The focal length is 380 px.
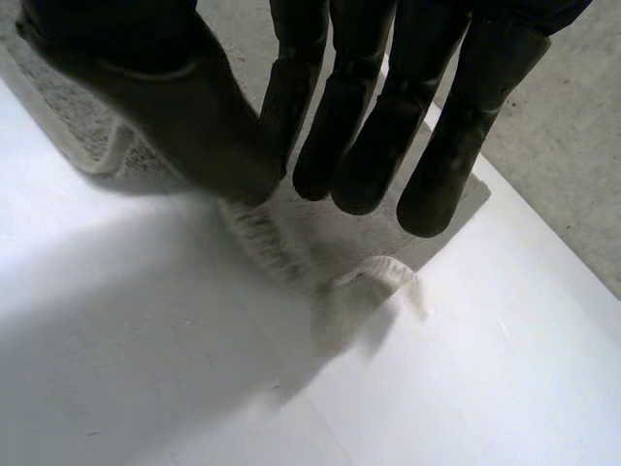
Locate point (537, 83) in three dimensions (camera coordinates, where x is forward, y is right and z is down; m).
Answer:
(0.532, 0.323, -0.205)

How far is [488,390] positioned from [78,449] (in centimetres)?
21.1

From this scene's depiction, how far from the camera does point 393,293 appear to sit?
23.0 centimetres

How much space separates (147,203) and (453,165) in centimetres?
12.6

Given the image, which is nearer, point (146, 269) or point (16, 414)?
point (16, 414)

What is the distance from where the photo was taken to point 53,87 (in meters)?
0.173

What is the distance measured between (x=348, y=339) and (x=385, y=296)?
4.8 cm

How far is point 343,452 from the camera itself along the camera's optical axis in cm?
14.8

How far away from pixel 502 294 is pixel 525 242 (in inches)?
6.43

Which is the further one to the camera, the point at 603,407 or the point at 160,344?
the point at 603,407

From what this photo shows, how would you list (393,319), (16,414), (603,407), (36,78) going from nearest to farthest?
(16,414), (36,78), (393,319), (603,407)

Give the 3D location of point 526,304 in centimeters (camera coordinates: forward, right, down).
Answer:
(32.9, 19.0, 6.5)

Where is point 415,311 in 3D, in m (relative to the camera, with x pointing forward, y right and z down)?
(0.232, 0.066, 0.049)

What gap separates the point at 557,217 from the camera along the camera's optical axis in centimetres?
55.7

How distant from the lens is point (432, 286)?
0.846 ft

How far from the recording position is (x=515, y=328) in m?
0.289

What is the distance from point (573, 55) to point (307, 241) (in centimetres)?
51.3

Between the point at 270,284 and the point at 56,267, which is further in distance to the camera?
the point at 270,284

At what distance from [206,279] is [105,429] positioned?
0.214 ft

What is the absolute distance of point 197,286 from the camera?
15.6 centimetres

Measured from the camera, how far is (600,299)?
0.477m

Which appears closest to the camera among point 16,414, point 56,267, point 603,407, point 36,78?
point 16,414

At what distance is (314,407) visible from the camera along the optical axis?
153 mm
